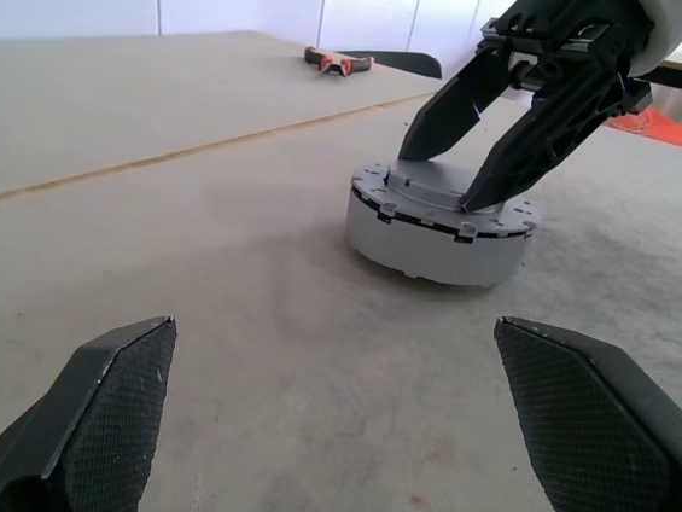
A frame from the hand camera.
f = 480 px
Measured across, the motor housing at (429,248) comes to 8.9 centimeters.
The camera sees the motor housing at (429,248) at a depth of 21.6 centimeters.
